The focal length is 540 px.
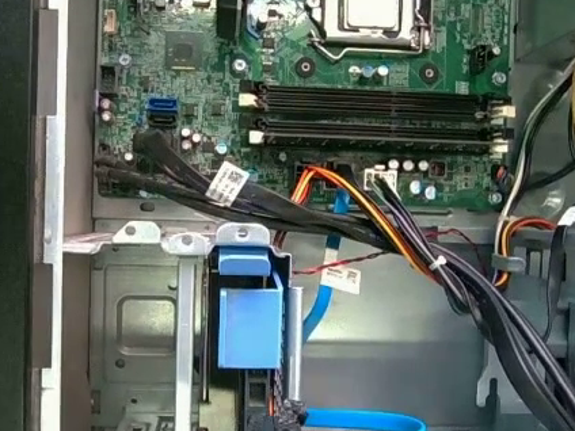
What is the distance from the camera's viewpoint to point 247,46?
0.31m

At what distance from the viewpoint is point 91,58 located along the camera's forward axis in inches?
11.43

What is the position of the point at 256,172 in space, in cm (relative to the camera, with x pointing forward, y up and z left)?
(31.3, 2.5, 1.8)

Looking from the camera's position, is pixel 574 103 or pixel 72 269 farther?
pixel 574 103

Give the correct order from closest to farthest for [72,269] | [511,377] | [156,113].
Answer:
[511,377] → [72,269] → [156,113]

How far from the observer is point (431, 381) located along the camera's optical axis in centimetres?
34.9

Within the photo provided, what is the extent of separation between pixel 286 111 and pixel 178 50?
0.236 feet

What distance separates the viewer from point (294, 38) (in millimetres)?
318

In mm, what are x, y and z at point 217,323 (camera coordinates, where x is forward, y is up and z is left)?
(175, -36, 23)

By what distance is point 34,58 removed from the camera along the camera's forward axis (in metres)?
0.15

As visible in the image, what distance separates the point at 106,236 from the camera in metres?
0.23

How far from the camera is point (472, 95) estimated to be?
0.33 m

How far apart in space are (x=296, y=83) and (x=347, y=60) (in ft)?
0.11

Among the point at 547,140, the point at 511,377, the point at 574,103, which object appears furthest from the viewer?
the point at 547,140

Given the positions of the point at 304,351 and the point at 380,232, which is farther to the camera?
the point at 304,351

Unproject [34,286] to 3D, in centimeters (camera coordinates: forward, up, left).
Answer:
(15.2, -2.1, 7.5)

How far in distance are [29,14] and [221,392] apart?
0.13 m

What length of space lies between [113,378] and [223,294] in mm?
179

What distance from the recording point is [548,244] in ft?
0.94

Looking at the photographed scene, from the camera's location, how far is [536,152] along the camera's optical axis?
13.65 inches

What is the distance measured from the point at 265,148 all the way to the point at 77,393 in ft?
0.56

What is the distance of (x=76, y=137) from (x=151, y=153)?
0.136 feet

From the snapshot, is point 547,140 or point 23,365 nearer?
point 23,365
